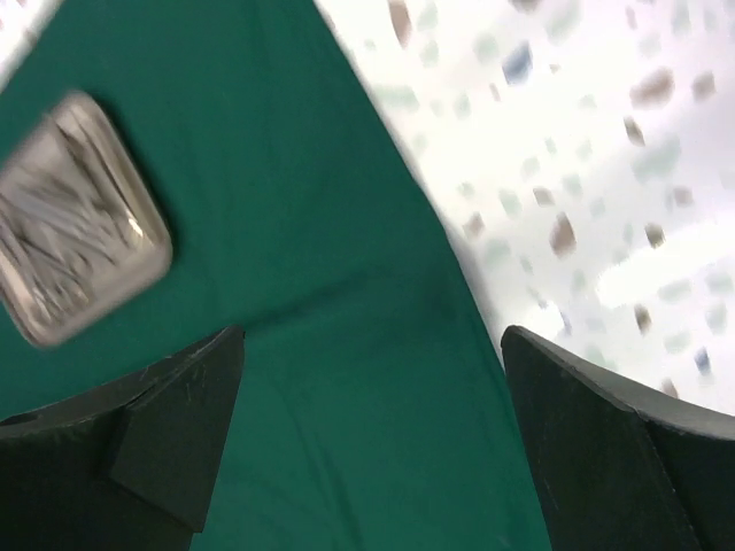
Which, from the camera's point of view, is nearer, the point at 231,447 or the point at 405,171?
the point at 405,171

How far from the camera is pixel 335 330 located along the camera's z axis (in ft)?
1.119

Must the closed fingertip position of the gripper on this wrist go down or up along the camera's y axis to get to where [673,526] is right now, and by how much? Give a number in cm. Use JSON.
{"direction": "down", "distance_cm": 1.9}

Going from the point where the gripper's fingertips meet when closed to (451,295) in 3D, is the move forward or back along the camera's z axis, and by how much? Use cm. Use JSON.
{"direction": "forward", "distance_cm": 15.4}

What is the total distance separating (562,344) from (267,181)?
23.3 cm

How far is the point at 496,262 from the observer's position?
0.289 m

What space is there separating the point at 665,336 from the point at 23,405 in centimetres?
63.8

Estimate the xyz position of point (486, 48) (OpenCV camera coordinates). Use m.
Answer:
(0.064, -0.136, 0.261)

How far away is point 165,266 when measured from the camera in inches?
15.10

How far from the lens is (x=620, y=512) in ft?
0.258

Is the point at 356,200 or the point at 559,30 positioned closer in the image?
the point at 559,30

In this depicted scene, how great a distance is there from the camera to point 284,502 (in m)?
0.402

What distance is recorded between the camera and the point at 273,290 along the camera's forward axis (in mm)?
353

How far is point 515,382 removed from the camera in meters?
0.138

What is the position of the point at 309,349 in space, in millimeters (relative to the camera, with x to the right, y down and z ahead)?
(-53, 52, 354)

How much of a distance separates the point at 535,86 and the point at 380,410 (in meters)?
0.244

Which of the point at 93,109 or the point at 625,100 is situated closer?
the point at 625,100

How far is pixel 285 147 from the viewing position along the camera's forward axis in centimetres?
32.0

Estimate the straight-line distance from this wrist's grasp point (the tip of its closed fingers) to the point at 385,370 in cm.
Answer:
19.1

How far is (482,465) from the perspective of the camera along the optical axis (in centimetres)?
32.4

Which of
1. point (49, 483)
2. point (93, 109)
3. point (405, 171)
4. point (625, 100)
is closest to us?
point (49, 483)

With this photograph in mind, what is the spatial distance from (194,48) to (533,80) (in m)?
0.240

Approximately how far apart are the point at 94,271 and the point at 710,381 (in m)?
0.490

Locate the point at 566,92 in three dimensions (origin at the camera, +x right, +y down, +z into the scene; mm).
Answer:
(107, -107, 252)

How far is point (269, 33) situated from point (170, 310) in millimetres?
240

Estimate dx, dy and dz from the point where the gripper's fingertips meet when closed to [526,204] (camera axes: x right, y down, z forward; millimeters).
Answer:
(92, -65, 125)

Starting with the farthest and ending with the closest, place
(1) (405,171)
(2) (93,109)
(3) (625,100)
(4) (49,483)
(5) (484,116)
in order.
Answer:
(2) (93,109) → (1) (405,171) → (5) (484,116) → (3) (625,100) → (4) (49,483)
